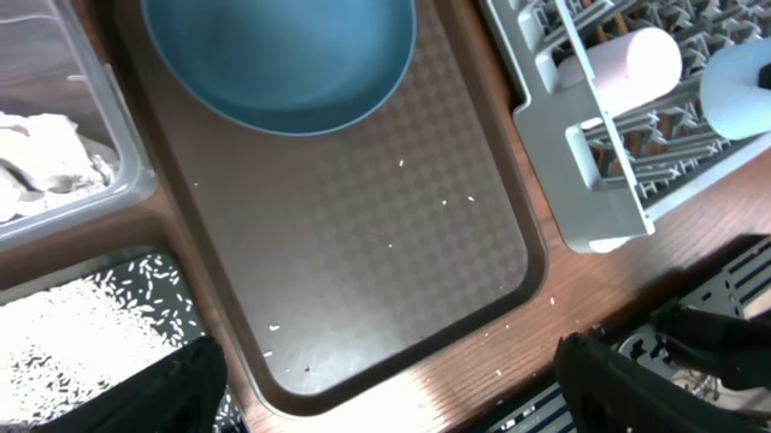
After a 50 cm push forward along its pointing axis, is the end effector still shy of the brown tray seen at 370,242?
No.
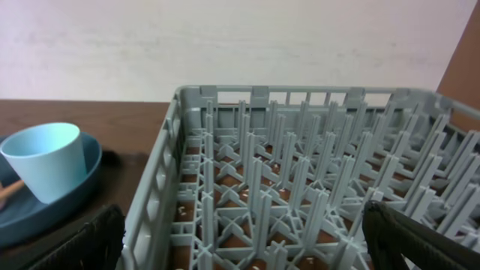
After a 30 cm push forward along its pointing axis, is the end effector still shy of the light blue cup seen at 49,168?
No.
